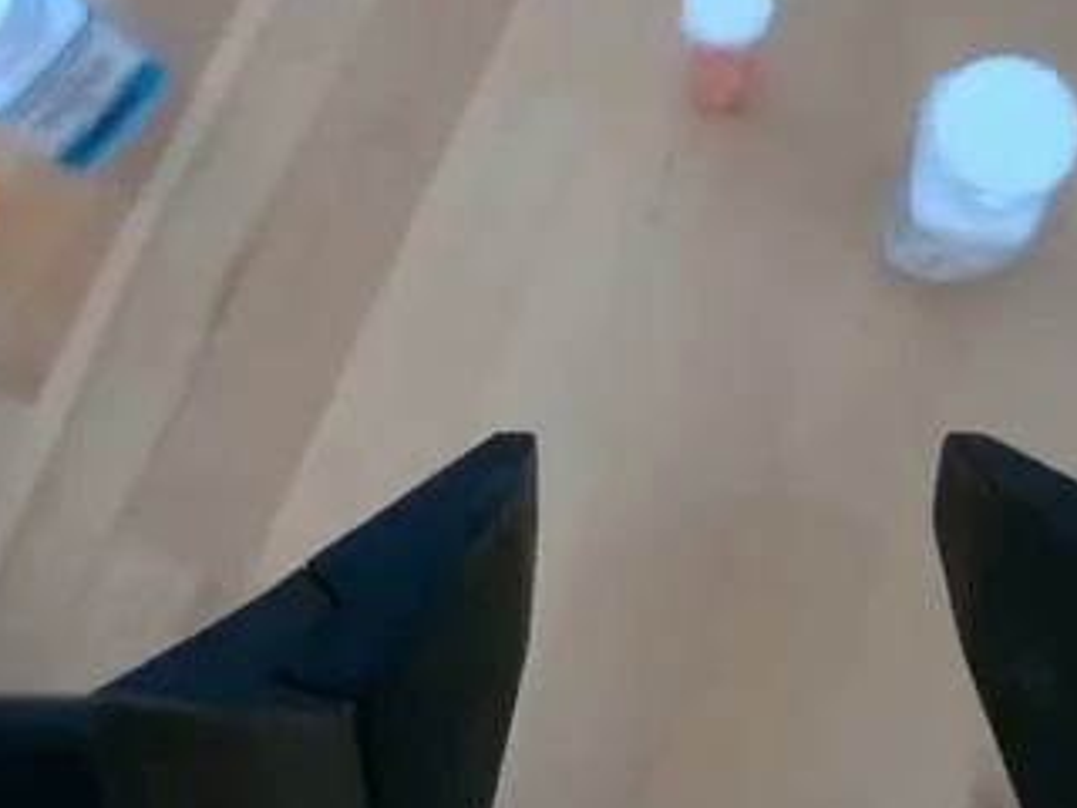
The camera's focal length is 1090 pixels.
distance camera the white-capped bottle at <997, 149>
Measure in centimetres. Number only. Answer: 28.4
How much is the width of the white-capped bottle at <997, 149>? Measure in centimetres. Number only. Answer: 3.8
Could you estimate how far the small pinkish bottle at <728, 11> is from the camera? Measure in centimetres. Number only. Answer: 31.8
